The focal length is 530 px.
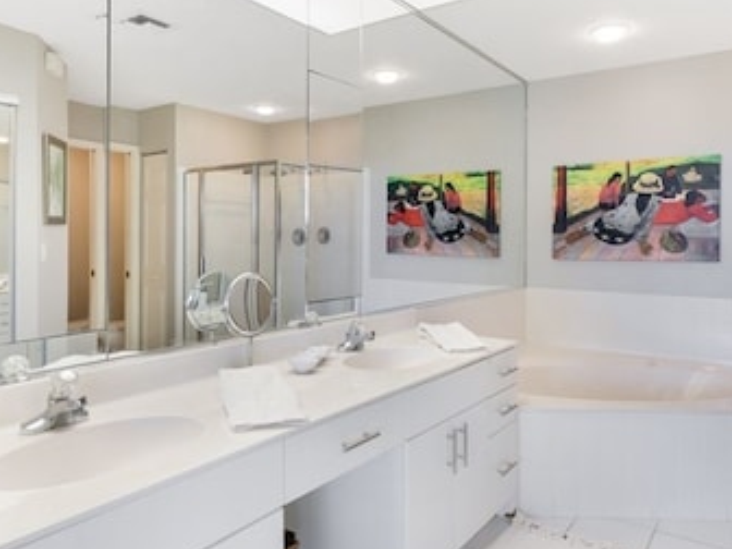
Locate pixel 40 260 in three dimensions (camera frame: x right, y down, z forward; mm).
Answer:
(-863, -45, 1436)

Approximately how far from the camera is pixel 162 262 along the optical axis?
1.70m

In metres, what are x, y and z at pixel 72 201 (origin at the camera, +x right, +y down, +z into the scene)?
(-0.81, -0.21, 1.48)

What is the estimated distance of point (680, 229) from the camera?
3110 millimetres

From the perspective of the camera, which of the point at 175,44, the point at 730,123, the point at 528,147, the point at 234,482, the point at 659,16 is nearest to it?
the point at 234,482

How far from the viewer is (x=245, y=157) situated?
78.3 inches

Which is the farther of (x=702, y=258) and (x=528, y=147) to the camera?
(x=528, y=147)

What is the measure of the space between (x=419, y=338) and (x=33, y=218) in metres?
1.63

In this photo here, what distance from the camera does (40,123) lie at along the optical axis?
1.40 metres

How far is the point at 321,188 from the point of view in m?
2.31

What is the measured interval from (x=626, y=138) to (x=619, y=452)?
1.86m

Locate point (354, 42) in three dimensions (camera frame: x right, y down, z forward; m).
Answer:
(-0.05, -1.08, 2.41)

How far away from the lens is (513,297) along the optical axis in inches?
139

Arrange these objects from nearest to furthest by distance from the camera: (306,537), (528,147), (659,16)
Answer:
(306,537)
(659,16)
(528,147)

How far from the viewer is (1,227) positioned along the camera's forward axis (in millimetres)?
1340

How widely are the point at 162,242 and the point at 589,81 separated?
2914 millimetres

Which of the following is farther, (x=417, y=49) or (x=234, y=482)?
(x=417, y=49)

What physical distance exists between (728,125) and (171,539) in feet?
11.0

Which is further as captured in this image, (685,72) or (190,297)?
(685,72)

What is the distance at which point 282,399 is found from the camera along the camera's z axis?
1.46m

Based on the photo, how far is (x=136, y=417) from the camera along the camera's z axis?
1.41 meters

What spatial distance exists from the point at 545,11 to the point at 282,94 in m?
1.36

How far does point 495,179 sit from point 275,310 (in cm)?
200
